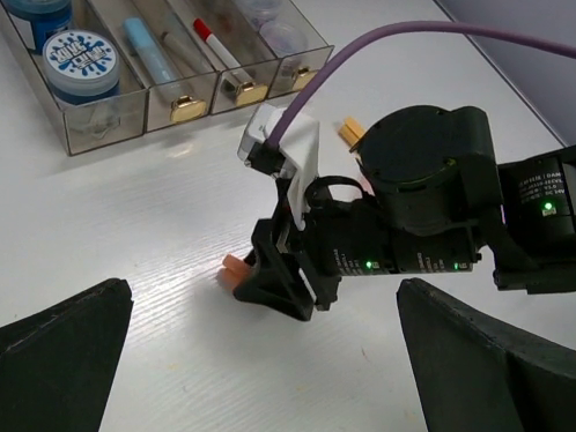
> Say the depth of pixel (452, 0).
Roughly 846 mm
> If I'm looking through this camera, how far away is pixel (152, 83)?
Roughly 505 mm
> depth from camera for pixel (134, 278)
Roughly 384 mm
